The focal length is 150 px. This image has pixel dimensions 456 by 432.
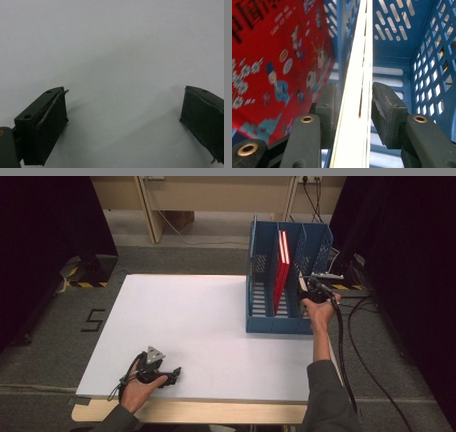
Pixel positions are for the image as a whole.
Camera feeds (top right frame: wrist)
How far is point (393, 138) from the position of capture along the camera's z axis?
0.076m

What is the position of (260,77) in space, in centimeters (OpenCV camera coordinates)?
(-6.2, -0.5, 11.2)

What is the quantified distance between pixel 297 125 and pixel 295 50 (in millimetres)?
106

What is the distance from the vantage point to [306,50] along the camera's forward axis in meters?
0.174

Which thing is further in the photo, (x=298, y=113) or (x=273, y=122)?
(x=298, y=113)

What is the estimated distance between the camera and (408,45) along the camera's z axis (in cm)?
23.2

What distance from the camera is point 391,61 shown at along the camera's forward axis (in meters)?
0.262

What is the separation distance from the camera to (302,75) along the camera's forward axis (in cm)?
17.2

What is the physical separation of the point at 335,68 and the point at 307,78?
94 millimetres

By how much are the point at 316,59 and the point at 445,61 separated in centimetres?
14.4

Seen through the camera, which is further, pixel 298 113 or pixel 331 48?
pixel 331 48

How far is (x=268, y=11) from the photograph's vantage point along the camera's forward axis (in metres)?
0.111

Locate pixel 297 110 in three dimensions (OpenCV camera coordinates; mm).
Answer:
(-53, 30, 171)

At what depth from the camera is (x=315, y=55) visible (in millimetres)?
200

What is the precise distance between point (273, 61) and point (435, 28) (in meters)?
0.168

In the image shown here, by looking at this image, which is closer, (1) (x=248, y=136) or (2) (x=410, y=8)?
(1) (x=248, y=136)

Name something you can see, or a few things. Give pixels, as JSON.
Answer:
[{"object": "divider wall", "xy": [356, 91]}]

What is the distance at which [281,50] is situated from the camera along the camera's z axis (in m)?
0.132
